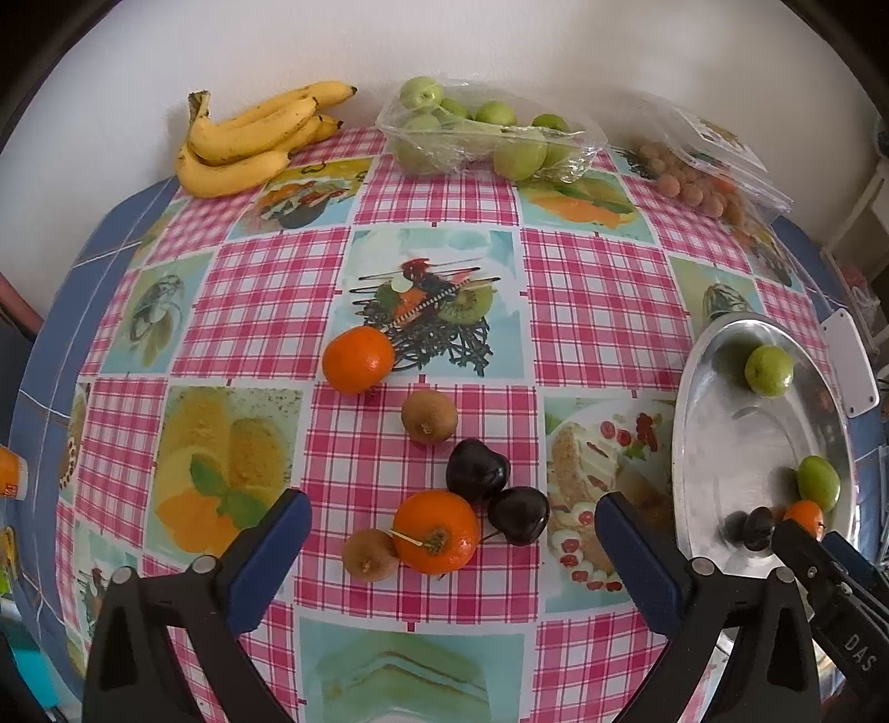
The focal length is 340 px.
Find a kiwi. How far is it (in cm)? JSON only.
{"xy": [427, 410], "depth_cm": 15.3}
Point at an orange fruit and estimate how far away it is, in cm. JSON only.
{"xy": [356, 360], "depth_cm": 15.5}
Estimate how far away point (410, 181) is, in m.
0.252
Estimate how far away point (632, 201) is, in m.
0.252
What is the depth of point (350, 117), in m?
0.288
